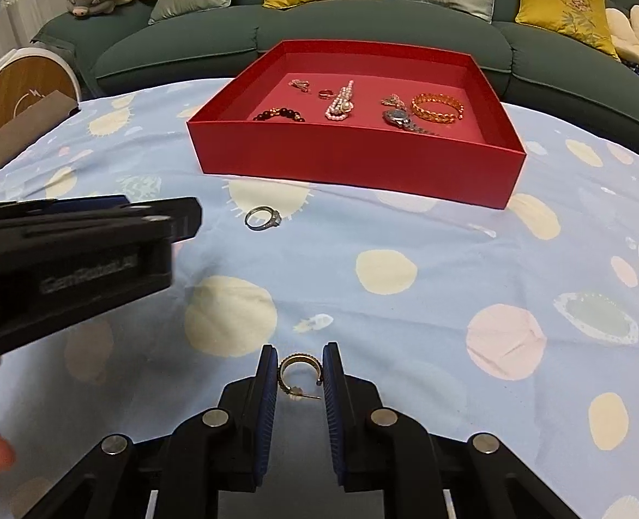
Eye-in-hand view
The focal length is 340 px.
est. distance the surface at [456, 374] to the red tray seen at [353, 163]: 14.6 centimeters
range to the red tray seen at [353, 163]: 21.8 centimeters
distance camera to the surface at [549, 396]: 13.0 centimeters
farther from viewpoint the surface at [222, 103] vs the surface at [456, 374]: The surface at [222, 103]
the surface at [231, 131] distance from the surface at [222, 103]: 6.7 centimeters
camera range to the surface at [540, 160]: 25.5 centimeters
